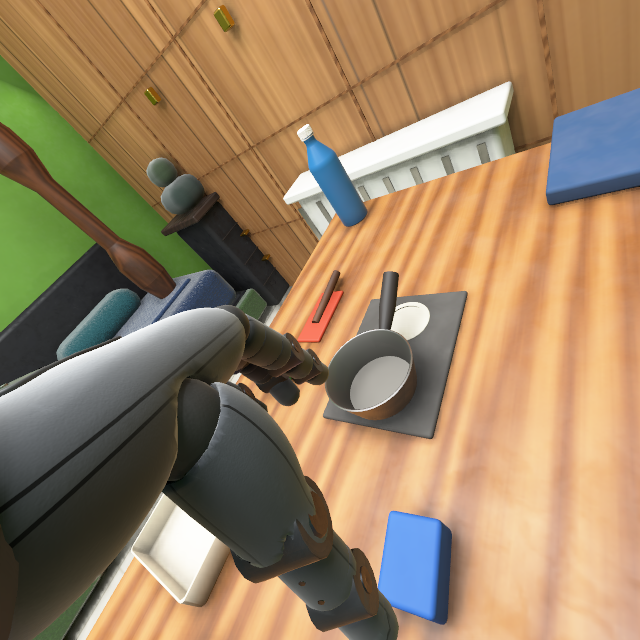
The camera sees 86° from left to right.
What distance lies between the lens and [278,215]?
182.1 centimetres

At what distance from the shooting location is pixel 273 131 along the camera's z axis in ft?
4.697

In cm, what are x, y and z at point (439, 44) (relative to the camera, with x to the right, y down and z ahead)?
(34.5, -79.6, 99.0)

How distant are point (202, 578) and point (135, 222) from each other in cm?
267.1

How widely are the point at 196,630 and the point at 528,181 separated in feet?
2.556

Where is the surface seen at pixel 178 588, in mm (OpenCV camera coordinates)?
(-172, 326, 415)

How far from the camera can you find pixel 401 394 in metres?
0.386

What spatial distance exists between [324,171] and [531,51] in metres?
0.725

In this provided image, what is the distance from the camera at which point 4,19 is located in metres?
1.522

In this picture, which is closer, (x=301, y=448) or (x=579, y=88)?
(x=301, y=448)

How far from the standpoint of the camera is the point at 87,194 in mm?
2312

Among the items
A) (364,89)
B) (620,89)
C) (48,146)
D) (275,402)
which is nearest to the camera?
(275,402)

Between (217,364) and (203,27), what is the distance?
157.5 centimetres

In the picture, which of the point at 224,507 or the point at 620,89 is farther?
the point at 620,89

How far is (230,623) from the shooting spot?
0.371 meters

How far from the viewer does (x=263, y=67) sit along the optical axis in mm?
1240

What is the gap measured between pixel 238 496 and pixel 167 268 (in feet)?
9.554

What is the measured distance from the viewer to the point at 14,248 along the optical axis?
6.631 ft

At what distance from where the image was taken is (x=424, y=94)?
3.625 ft

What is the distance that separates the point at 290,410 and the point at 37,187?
181.5 centimetres

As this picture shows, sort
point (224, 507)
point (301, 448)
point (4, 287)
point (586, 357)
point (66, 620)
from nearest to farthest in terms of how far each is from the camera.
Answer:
1. point (224, 507)
2. point (586, 357)
3. point (301, 448)
4. point (66, 620)
5. point (4, 287)

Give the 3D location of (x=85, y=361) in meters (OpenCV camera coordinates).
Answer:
(-0.050, 0.009, 0.073)

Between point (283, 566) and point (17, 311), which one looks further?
point (17, 311)
